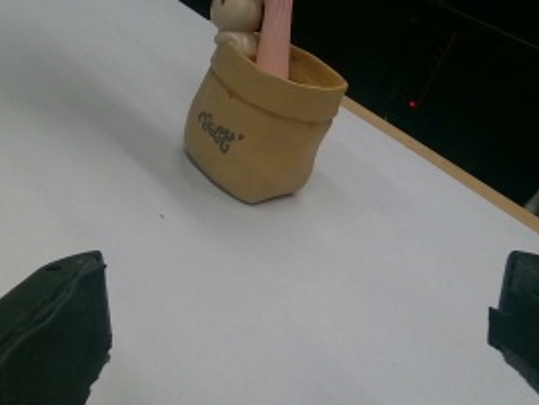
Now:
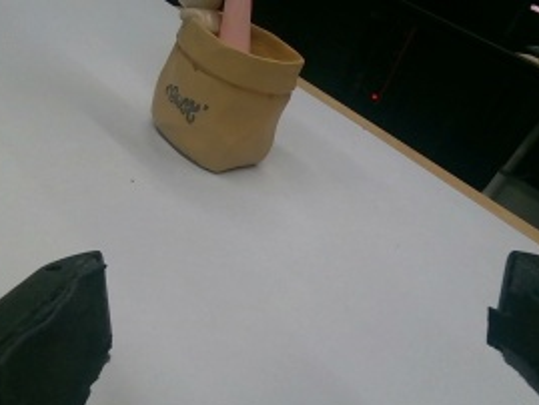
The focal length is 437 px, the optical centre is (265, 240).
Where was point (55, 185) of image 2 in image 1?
[81, 224]
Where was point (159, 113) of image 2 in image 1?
[191, 140]
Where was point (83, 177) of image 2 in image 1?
[110, 214]
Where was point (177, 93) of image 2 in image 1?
[210, 121]
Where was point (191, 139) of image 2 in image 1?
[225, 169]
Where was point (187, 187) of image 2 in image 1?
[220, 222]
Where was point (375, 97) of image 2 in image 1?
[413, 104]
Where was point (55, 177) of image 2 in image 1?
[81, 215]
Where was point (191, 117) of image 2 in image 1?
[225, 146]
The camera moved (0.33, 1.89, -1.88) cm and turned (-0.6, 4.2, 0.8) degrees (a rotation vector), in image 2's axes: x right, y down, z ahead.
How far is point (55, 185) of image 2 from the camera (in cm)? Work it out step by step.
In image 1: (81, 224)
Lens distortion: small
Without the rotation = (81, 224) rotated by (0.6, -4.2, -0.8) degrees = (42, 222)
Parallax in y = 222 - 185 = 37 px
Pixels from centre = 222 - 240 = -18 px
Depth = (focal length * move down - pixels from centre * move ahead) / parallax = (437 * 1.89 - (-18) * (-1.88)) / 37 = (825.93 - 33.84) / 37 = 792.09 / 37 = 21.4 cm
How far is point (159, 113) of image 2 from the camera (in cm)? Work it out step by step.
In image 1: (191, 140)
Lens distortion: small
Without the rotation = (191, 140) rotated by (0.6, -4.2, -0.8) degrees = (156, 135)
Parallax in y = 135 - 113 = 22 px
Pixels from centre = 135 - 240 = -105 px
Depth = (focal length * move down - pixels from centre * move ahead) / parallax = (437 * 1.89 - (-105) * (-1.88)) / 22 = (825.93 - 197.4) / 22 = 628.53 / 22 = 28.6 cm
